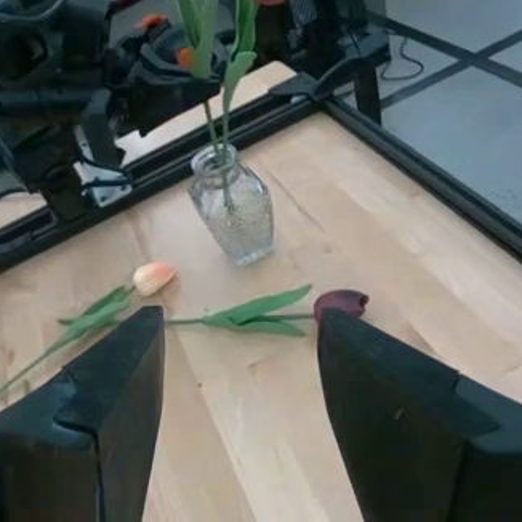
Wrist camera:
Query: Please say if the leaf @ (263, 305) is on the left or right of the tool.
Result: right
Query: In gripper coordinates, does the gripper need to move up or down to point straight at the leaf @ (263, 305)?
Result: down
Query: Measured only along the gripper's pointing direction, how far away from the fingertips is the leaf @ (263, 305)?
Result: 33 cm
